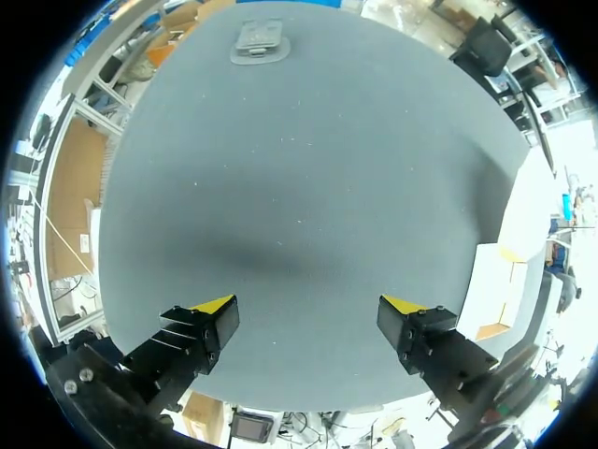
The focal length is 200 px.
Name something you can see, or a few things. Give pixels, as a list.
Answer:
- phone stand (257, 42)

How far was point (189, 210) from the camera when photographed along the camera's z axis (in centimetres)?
17.3

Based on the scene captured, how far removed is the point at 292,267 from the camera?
18.7cm

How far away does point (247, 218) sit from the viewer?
0.181 m

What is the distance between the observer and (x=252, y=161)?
0.596ft

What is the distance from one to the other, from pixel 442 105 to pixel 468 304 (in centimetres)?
31.9

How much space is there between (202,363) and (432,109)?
0.367 m

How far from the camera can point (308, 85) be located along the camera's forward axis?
0.620ft

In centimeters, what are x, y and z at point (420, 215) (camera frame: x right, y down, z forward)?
(13.2, -1.9, 20.5)

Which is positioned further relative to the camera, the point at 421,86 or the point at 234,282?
the point at 421,86

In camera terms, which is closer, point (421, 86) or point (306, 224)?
point (306, 224)

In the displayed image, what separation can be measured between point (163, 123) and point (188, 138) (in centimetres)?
5.6

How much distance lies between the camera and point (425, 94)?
0.695ft

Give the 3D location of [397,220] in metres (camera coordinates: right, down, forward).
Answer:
(0.099, -0.012, 0.201)

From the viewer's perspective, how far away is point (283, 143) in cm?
18.5

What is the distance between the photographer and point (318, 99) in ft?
0.624

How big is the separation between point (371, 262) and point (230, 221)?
0.148 metres
